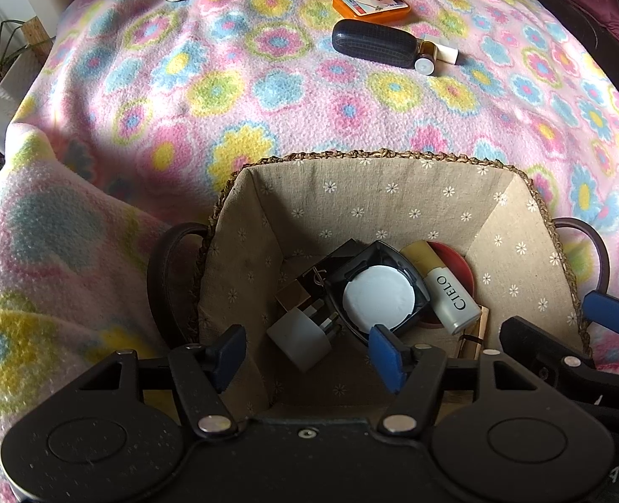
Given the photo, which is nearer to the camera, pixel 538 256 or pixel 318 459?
pixel 318 459

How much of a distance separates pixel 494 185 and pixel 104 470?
0.267m

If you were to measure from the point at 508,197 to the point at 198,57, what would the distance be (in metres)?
0.307

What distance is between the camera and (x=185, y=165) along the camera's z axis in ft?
0.741

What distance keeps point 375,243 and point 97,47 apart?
38.0 centimetres

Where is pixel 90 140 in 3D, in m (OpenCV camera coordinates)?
(-0.207, -0.106, 0.229)

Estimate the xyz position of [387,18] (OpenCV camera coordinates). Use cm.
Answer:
(9.2, -27.6, 28.7)

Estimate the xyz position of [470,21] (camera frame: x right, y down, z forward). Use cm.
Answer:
(22.6, -32.5, 30.7)

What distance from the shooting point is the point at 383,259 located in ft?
0.788

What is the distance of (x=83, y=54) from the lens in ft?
0.777

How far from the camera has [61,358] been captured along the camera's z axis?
0.081m

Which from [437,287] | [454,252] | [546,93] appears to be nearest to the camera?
[437,287]

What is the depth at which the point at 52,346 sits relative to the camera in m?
0.081

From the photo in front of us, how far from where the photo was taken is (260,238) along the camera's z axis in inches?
8.92

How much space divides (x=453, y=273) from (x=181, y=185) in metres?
0.232

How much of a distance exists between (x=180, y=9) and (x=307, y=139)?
0.276m

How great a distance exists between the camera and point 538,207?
18.5 cm

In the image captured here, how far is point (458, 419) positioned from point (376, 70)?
0.293 meters

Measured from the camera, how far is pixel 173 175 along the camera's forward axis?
226 mm

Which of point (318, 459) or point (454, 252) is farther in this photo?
point (454, 252)

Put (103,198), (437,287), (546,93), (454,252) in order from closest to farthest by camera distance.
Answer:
(103,198)
(437,287)
(454,252)
(546,93)

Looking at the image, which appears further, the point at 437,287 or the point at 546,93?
the point at 546,93

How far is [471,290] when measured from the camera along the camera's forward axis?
234mm
